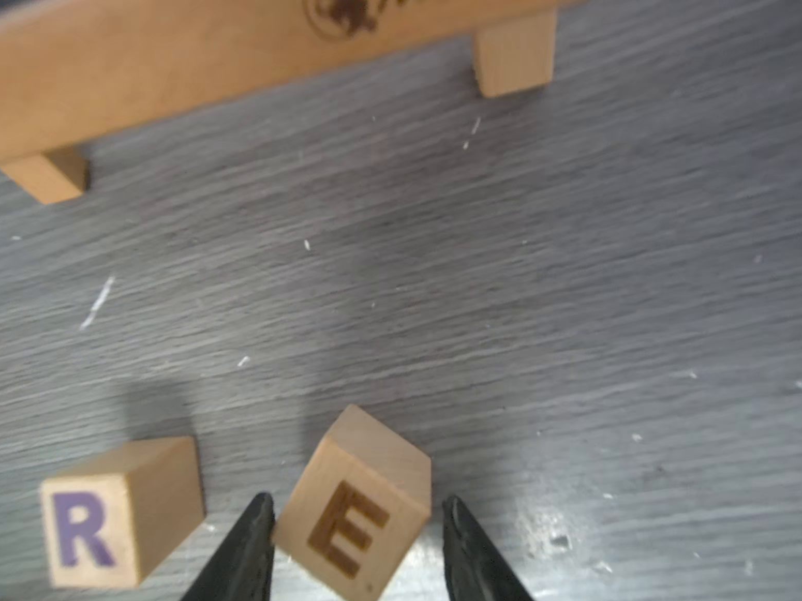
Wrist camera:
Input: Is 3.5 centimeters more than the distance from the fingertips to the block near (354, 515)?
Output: Yes.
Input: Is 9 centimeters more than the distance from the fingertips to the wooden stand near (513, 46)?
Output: No.
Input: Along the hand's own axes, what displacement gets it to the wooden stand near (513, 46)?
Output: 3.3 centimeters right, 10.4 centimeters up, 3.9 centimeters forward.
